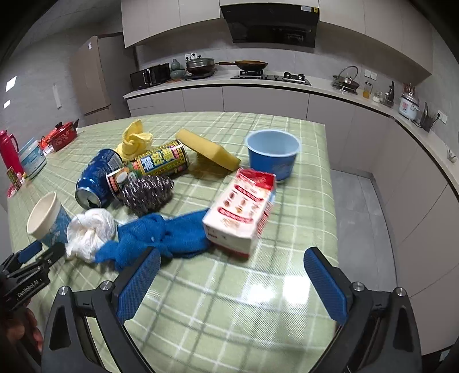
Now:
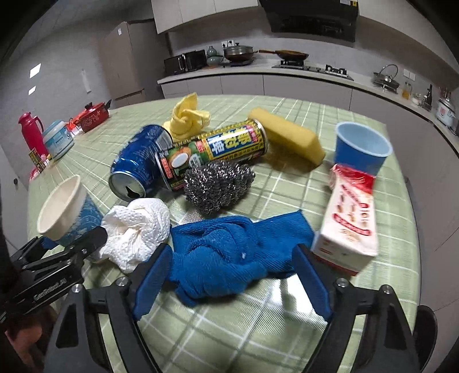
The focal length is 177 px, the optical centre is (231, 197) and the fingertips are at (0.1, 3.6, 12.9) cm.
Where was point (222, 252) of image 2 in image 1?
[137, 236]
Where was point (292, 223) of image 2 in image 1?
[198, 218]
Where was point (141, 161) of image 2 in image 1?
[97, 179]
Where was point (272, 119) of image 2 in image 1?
[190, 138]
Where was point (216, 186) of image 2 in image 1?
[142, 194]
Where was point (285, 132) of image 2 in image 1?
[198, 147]
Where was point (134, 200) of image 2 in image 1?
[90, 210]
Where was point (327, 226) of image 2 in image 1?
[209, 216]
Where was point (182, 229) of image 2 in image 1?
[122, 227]
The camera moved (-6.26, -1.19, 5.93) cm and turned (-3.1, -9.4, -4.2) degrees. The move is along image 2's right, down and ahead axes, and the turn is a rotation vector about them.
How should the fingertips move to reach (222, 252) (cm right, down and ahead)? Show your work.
Match in image 1: (137, 236)
Lens distortion: too large to triangulate
Estimated depth ~ 10.9 cm
Right of the camera = (x - centre x) * depth / focal length = (222 - 231) * 10.9 / 177 = -0.6 cm
Down from the camera = (y - centre y) * depth / focal length = (252 - 197) * 10.9 / 177 = 3.4 cm
From the fingertips = (right, down, depth) - fingertips = (-0.6, 3.4, 10.9) - (0.1, 3.6, 12.9) = (-0.7, -0.2, -2.0) cm
Between the fingers? yes
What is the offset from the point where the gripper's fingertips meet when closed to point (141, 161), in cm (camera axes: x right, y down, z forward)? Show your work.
Match in image 1: (97, 179)
Lens distortion: too large to triangulate
Estimated depth ~ 18.1 cm
Right of the camera ~ -10.3 cm
Down from the camera ~ -4.2 cm
From the fingertips = (right, down, depth) - fingertips = (-10.3, -4.2, 18.1) - (0.1, 3.6, 12.9) = (-10.4, -7.8, 5.2) cm
Between the fingers? no
